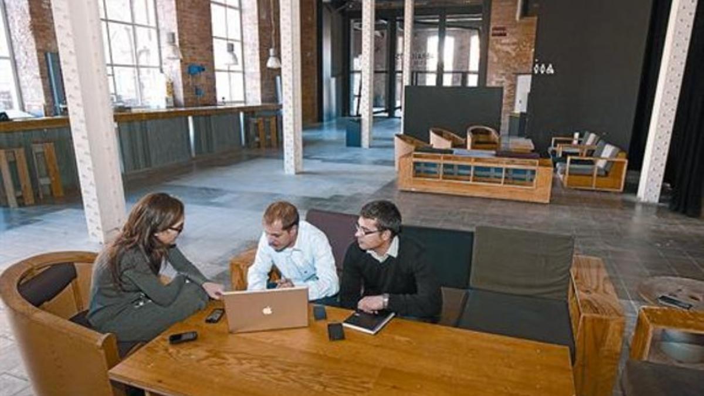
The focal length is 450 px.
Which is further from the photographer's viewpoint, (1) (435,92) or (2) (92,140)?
(1) (435,92)

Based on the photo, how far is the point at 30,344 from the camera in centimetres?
180

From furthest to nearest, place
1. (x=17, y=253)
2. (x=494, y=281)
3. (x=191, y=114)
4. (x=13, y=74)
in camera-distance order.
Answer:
(x=191, y=114), (x=13, y=74), (x=17, y=253), (x=494, y=281)

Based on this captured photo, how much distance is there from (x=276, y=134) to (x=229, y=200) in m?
5.95

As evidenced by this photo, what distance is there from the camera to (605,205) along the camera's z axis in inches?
261

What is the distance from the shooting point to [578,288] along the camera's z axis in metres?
2.49

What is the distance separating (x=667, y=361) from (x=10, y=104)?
9835 mm

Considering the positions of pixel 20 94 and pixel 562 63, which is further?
pixel 562 63

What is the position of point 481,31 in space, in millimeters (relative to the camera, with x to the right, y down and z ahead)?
(4650, -5989, 16125)

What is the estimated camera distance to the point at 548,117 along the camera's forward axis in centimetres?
1028

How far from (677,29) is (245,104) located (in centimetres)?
1086

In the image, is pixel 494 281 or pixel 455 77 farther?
pixel 455 77

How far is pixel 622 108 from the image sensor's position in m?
8.89

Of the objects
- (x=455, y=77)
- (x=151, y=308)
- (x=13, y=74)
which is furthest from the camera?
(x=455, y=77)

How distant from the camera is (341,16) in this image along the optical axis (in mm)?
18812

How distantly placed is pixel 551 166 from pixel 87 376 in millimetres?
6241

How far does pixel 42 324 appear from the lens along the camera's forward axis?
1702mm

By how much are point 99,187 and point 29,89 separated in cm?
475

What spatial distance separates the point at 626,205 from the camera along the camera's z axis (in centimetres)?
665

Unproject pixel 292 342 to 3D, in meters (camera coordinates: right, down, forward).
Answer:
(-0.23, 0.57, 1.77)

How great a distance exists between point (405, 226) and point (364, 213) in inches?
39.0

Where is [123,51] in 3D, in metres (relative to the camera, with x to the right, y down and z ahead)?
(-5.03, -3.21, 9.87)

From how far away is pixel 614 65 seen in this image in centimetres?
902
